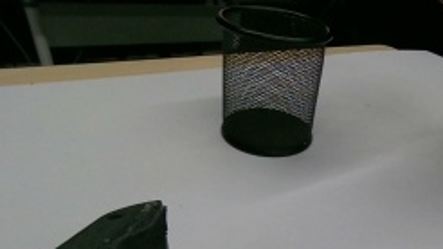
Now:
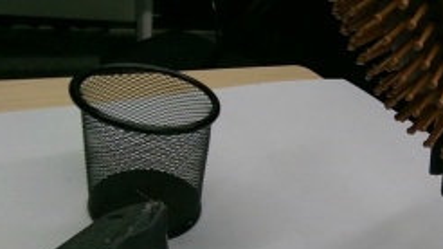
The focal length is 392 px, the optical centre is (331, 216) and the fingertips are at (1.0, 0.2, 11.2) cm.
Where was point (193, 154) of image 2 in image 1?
[309, 82]
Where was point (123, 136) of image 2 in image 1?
[254, 62]
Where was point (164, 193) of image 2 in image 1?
[282, 124]
